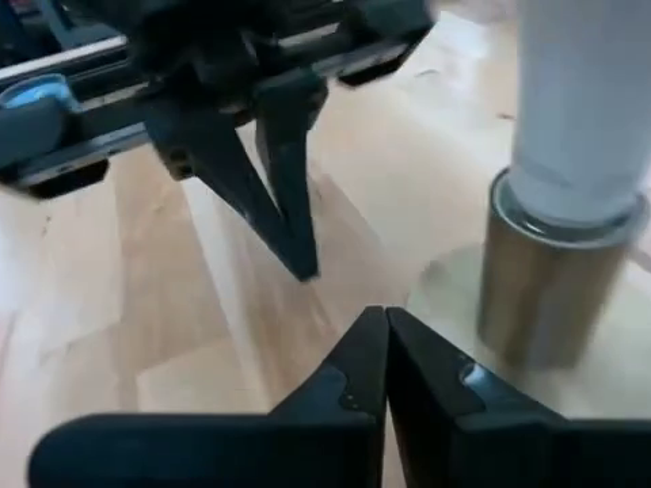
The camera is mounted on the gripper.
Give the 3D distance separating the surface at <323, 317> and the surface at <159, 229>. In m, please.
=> 0.124 m
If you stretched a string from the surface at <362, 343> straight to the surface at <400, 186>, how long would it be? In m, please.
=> 0.183 m
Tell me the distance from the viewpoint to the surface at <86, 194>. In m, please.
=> 0.304 m
